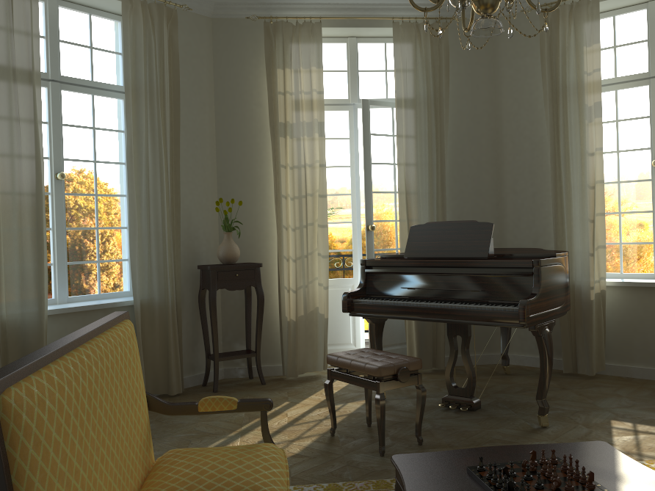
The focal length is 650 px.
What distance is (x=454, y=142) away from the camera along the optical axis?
21.3 ft

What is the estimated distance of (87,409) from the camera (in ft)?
5.87

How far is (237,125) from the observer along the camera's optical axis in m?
6.33

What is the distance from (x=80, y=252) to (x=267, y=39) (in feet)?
8.51

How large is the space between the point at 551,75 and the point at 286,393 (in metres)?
3.75

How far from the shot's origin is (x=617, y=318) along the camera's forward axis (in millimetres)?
5835

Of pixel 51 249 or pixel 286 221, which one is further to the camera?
pixel 286 221

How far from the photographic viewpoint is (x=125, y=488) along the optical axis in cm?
205

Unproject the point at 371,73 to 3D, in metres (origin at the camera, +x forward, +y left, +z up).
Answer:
(6.75, -0.46, 1.80)

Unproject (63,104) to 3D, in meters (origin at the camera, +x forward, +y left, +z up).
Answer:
(5.49, 2.21, 1.18)

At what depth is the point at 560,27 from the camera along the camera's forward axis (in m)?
5.91

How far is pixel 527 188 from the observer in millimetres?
6343

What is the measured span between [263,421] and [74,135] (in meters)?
3.82

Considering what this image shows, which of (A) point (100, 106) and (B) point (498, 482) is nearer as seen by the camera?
(B) point (498, 482)

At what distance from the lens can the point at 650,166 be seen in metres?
5.90

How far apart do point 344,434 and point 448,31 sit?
4012mm

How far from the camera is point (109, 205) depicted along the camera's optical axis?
580cm

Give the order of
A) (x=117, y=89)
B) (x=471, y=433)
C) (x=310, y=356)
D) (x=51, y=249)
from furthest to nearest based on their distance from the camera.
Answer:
(x=310, y=356) → (x=117, y=89) → (x=51, y=249) → (x=471, y=433)

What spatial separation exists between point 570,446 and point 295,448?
206 cm

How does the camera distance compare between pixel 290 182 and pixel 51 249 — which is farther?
pixel 290 182

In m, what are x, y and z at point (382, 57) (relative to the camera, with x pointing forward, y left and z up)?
(6.75, -0.57, 1.96)

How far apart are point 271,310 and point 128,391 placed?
4.12 metres

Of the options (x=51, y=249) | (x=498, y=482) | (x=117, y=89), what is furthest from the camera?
(x=117, y=89)
